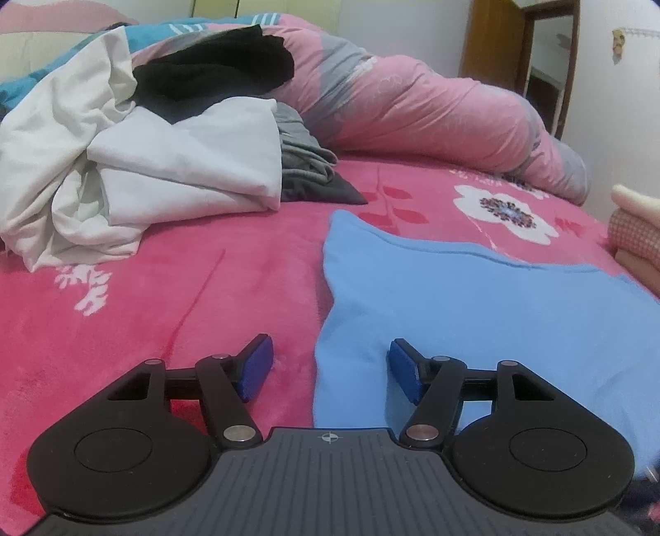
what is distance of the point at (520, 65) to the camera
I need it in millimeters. 1926mm.
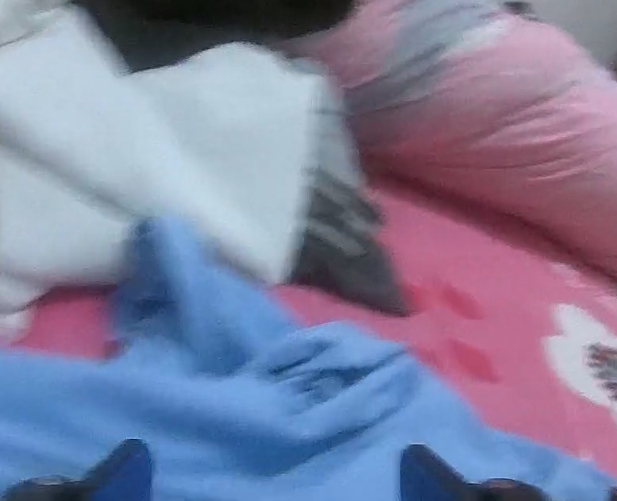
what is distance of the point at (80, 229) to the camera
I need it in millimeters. 268mm.
